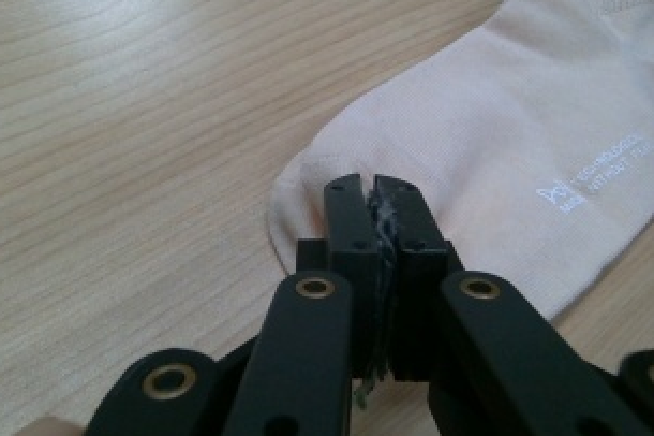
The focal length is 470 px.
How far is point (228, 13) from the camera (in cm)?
16.8
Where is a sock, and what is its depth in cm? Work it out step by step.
Pixel: (547, 127)
Opposite edges: (439, 53), (598, 271)
Size in the image = √((598 − 439)² + (271 − 53)²) = 270 px
Physical size ≈ 8.7 cm
Depth = focal length × physical size ÷ size in the image = 470 × 8.7 ÷ 270 = 15.1 cm
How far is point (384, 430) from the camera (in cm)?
10.7
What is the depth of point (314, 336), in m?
0.06
